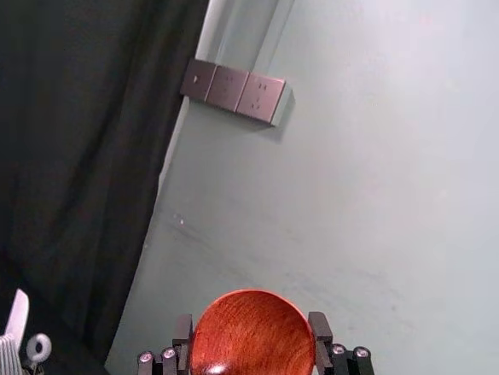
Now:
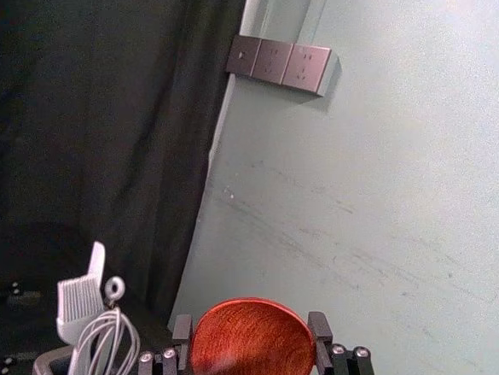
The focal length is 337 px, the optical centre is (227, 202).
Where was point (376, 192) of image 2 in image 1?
[325, 224]
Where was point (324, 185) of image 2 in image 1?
[275, 215]
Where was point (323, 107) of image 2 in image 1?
[277, 137]
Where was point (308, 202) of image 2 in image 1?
[259, 231]
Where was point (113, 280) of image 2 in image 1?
[38, 338]
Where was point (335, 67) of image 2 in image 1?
[289, 99]
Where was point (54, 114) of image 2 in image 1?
out of view
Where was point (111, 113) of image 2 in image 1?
[53, 128]
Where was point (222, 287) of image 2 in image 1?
[168, 316]
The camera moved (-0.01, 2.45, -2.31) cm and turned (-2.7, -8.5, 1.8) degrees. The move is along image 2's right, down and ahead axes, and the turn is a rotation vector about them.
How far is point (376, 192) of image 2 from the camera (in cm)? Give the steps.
Same point in image 1: (325, 224)
Lens distortion: small
Corrected for the turn = (325, 224) rotated by (2.7, 8.5, -1.8) degrees = (382, 205)
Parallax in y = 205 - 192 = 13 px
Pixels from centre = 205 - 202 = 3 px
Depth = (focal length * move down - pixels from centre * move ahead) / parallax = (337 * 2.45 - 3 * (-2.31)) / 13 = (825.65 - (-6.93)) / 13 = 832.58 / 13 = 64.0 cm
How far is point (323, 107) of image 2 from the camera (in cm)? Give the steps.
Same point in image 1: (277, 137)
Lens distortion: small
Corrected for the turn = (277, 137) rotated by (2.7, 8.5, -1.8) degrees = (328, 115)
Parallax in y = 115 - 107 = 8 px, too small to triangulate
Estimated depth ≈ 70.7 cm
